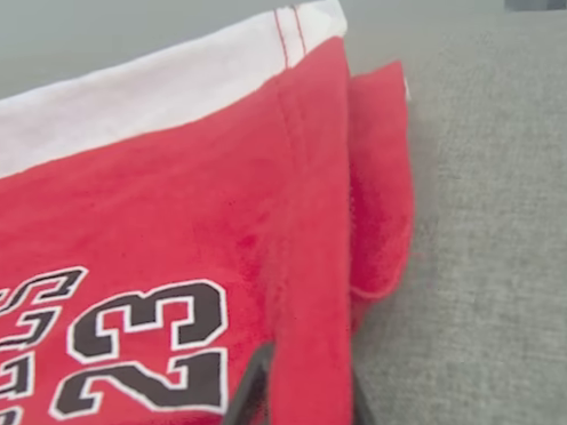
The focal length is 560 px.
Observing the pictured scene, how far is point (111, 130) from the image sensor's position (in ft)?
0.539

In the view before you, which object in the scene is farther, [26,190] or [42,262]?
[26,190]

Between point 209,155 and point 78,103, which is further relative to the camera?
point 78,103

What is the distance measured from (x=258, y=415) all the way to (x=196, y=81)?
104mm

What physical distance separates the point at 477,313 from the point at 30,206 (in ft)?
0.392

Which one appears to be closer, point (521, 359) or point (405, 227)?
point (521, 359)

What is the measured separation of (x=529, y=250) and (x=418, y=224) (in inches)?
1.00

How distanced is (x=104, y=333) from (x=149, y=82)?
0.255ft

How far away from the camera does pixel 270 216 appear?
0.127 m

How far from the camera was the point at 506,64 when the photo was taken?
18.7 cm

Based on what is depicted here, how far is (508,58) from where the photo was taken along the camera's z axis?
7.51 inches

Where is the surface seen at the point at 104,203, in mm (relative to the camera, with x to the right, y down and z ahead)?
(-47, -2, 149)

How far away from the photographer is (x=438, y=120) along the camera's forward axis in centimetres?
16.6

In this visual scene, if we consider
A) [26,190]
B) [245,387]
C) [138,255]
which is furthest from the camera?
[26,190]

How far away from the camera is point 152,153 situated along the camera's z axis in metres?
0.154

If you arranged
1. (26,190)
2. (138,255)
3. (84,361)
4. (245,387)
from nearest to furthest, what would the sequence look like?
1. (245,387)
2. (84,361)
3. (138,255)
4. (26,190)

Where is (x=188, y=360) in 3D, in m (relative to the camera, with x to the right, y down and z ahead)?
(-0.018, 0.028, 0.103)

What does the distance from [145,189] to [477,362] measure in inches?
3.63

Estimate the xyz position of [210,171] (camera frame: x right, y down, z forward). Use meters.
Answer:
(-0.018, -0.010, 0.144)

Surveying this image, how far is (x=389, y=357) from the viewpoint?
104mm

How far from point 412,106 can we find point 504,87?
28mm

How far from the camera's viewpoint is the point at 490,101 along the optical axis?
6.68 inches

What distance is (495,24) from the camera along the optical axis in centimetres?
21.5
